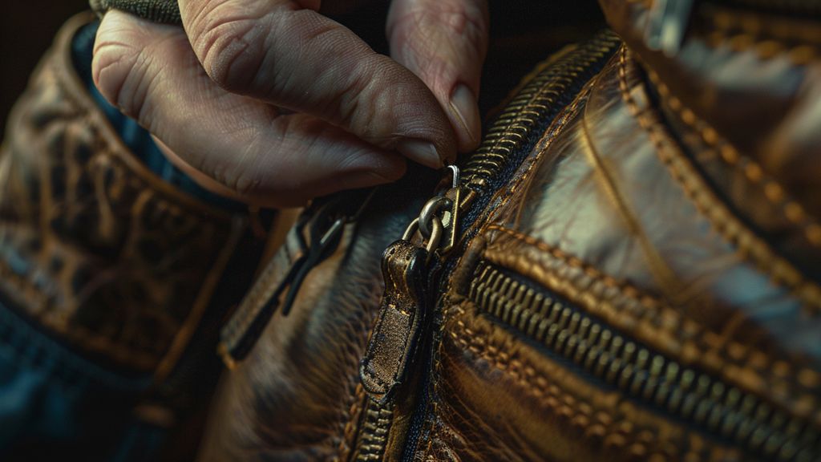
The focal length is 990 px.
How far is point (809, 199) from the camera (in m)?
0.151
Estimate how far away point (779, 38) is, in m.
0.152
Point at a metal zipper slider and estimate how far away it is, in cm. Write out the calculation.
Location: (407, 293)
Opposite edges: (371, 396), (451, 166)
Span in pixels = sqrt((451 - 371)**2 + (396 - 166)**2) = 244 px
Real span ~ 5.0 cm
Distance = focal length * real span / span in pixels = 990 * 5.0 / 244 = 20.3 cm
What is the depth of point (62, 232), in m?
0.298
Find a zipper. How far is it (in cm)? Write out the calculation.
Location: (437, 249)
Opposite edges: (354, 459), (608, 31)
Span in pixels = sqrt((608 - 354)**2 + (459 - 31)**2) = 498 px
Real span ~ 10.4 cm
Distance = focal length * real span / span in pixels = 990 * 10.4 / 498 = 20.7 cm
